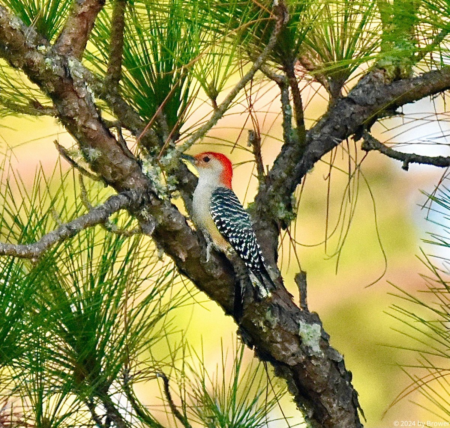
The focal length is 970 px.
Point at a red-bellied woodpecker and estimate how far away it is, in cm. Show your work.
Pixel: (225, 216)
Opposite edges: (197, 155), (263, 297)
Span in pixels = √((263 − 197)² + (297 − 155)²) = 157 px
Physical span ≈ 19.3 cm
Distance = focal length × physical span / span in pixels = 970 × 19.3 / 157 = 119.2 cm
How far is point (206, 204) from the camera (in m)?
1.204
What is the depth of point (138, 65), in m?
1.009
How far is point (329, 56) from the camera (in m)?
1.089
